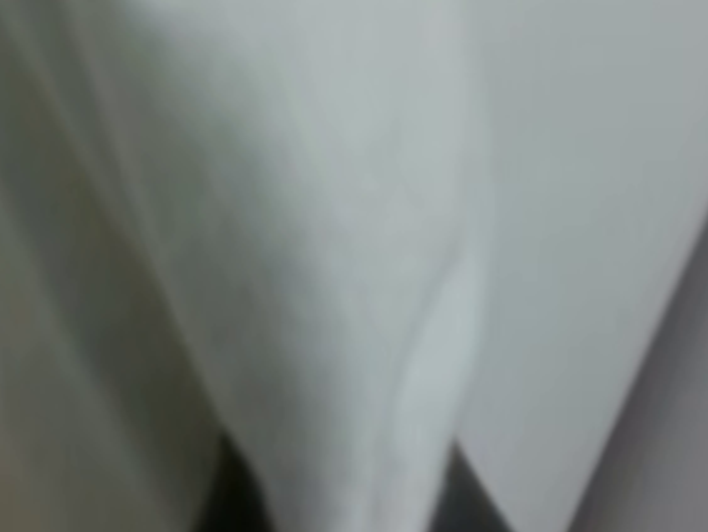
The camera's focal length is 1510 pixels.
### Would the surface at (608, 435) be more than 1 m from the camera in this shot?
no

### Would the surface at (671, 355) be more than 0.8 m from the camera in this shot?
no

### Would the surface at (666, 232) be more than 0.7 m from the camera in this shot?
no

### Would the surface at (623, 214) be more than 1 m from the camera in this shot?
no

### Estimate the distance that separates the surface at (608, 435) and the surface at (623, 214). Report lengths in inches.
That's roughly 6.8 in.

